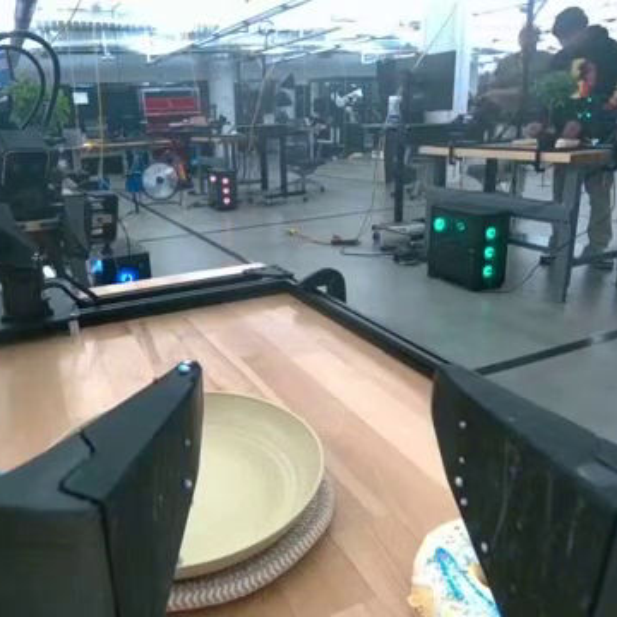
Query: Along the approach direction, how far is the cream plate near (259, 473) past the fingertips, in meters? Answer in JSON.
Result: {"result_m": 0.237}
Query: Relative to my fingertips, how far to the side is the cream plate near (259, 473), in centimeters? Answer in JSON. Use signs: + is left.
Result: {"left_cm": 1.1}
